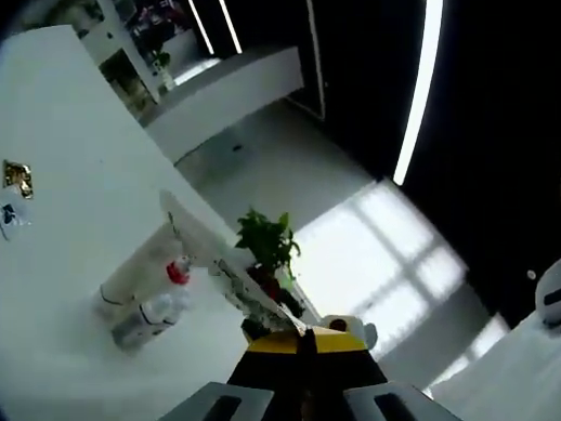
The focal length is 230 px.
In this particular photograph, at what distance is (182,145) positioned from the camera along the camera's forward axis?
2767 mm

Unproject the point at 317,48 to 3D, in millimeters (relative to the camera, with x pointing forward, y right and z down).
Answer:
(2217, 392, -1962)

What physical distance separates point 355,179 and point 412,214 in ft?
2.835

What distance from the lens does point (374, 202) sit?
8.784 feet

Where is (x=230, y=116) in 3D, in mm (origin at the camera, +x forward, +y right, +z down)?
(2815, -679, -1252)

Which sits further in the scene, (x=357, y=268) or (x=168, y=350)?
(x=357, y=268)

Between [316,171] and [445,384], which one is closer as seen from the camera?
[445,384]

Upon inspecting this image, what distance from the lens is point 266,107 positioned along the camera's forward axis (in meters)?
3.727

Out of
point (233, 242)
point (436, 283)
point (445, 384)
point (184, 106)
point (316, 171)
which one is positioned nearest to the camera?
point (445, 384)

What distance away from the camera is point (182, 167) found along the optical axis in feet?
11.070

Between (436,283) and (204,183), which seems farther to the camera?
(204,183)

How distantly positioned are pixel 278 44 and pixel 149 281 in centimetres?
326.7

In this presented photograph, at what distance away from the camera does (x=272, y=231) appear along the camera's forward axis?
118.0 cm

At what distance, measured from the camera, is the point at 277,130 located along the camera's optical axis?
11.246 feet

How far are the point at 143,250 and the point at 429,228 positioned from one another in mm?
2951

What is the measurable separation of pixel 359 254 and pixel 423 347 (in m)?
1.326

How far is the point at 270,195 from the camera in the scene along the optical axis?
292.2cm

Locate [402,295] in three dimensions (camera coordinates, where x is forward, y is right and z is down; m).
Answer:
(2.103, 1.313, 0.910)

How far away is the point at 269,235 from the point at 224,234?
418 millimetres

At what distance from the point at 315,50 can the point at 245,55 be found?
93.3cm

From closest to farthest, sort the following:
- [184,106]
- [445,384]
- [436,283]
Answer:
[445,384] → [436,283] → [184,106]

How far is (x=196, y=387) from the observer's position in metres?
0.283

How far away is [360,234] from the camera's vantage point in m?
2.523
